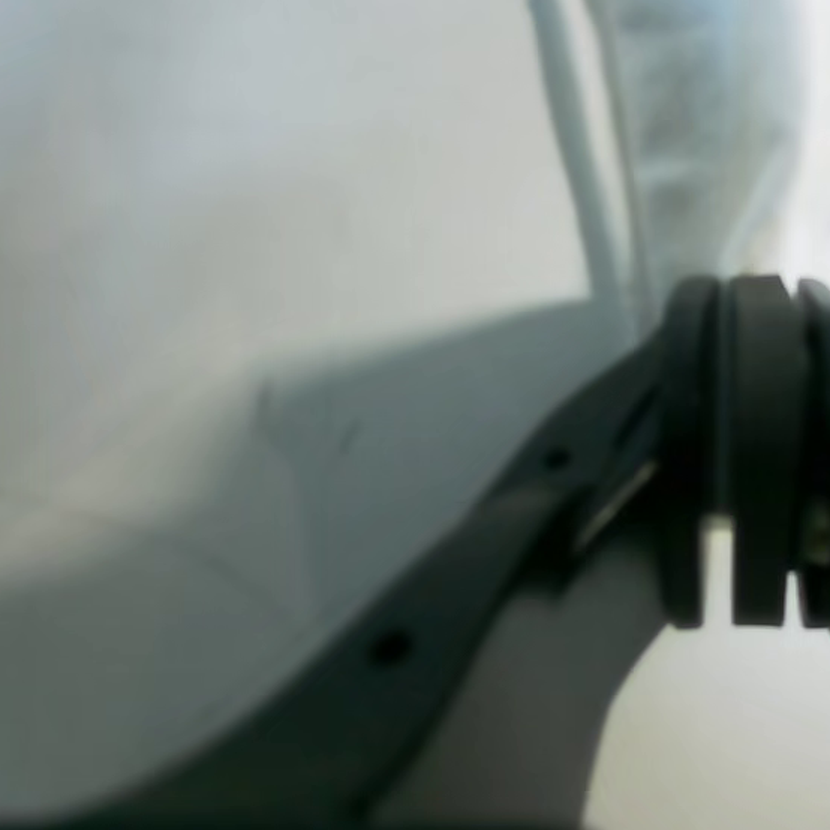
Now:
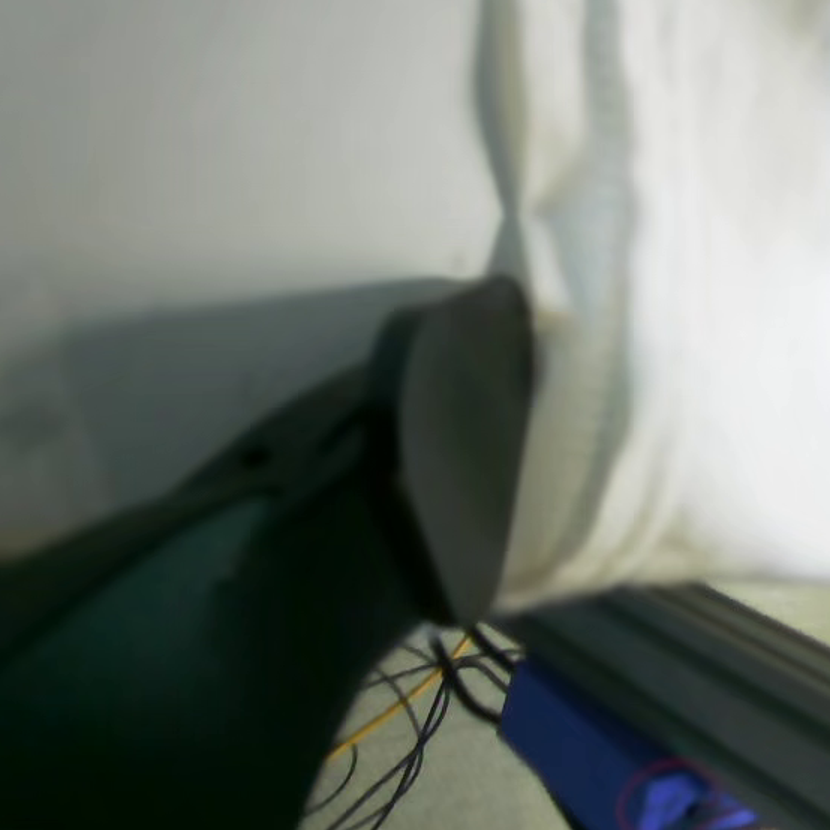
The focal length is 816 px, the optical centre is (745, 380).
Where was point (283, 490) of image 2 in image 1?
on the gripper
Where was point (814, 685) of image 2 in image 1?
out of view
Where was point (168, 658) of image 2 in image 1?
on the gripper
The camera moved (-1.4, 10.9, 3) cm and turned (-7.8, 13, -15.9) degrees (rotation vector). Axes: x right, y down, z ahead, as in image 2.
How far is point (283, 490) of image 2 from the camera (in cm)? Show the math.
Match in image 1: it moves with the camera, so can't triangulate
Depth by eye ≈ 7.1 cm
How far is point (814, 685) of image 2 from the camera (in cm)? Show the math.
Match in image 1: out of view, so can't triangulate
Depth by eye ≈ 32.6 cm
